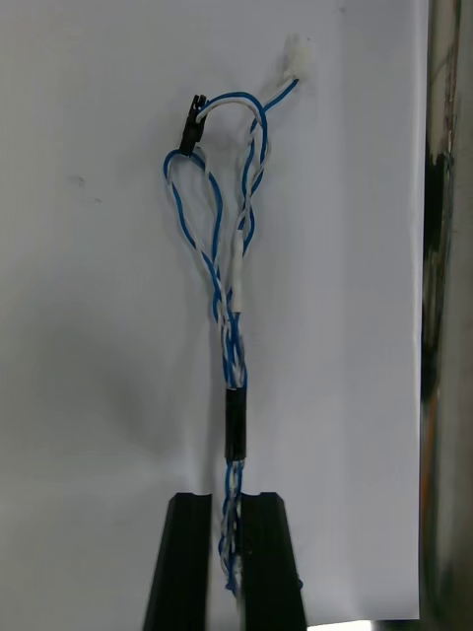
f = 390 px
Question: What distance is the spot at (237, 240) from the camera at?
Answer: Approximately 109 millimetres.

Question: camera to the spot at (79, 364) distance pls
Answer: Approximately 108 millimetres.

Question: Under 50 millimetres from the camera, the spot at (74, 227)?
Answer: No.

Question: The spot at (380, 267) closer than 230 millimetres to the lens?
Answer: Yes.

Question: Could you work out the distance between the spot at (380, 267) and the spot at (237, 240)?
Answer: Approximately 46 millimetres.

Question: Is the spot at (97, 601) in excess of 270 millimetres from the lens?
Answer: No.

Question: How much distance separates the camera from the spot at (75, 422)?
Answer: Approximately 111 millimetres.

Question: How far is the spot at (95, 533) from me, looking through this camera?
Answer: Approximately 119 millimetres.

